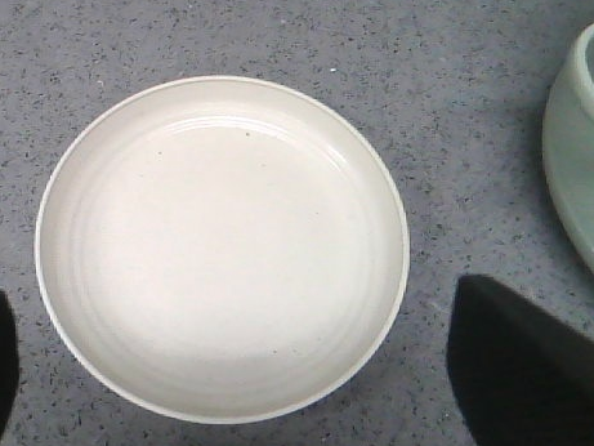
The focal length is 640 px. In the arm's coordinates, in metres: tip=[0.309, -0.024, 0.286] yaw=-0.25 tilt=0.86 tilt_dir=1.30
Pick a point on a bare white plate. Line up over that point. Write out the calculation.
Bare white plate: at (222, 242)
Spot straight below the gripper: (212, 427)
Offset right in the image ≈ 0.005 m
Offset up in the image ≈ 0.094 m
Image right, in the arm's axes = (cos(yaw), sin(yaw)) = (cos(-0.25), sin(-0.25)) = (0.969, -0.247)
Image up, in the arm's axes = (-sin(yaw), cos(yaw)) = (0.247, 0.969)
Move = offset right * image right + offset up * image up = 0.005 * (0.969, -0.247) + 0.094 * (0.247, 0.969) = (0.028, 0.090) m
Goal = tip + move = (0.309, -0.024) + (0.028, 0.090) = (0.337, 0.066) m
Length of the move = sqrt(0.028^2 + 0.090^2) = 0.094 m
Lined up before moving (within 0.02 m)? 0.094 >= 0.02, so no
